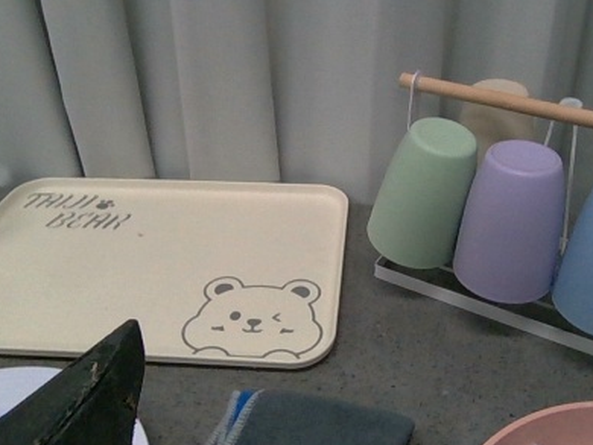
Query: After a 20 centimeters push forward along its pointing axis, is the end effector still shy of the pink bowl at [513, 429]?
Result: No.
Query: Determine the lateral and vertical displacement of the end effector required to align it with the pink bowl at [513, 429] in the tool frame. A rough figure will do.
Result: Right: 3 inches / down: 7 inches.
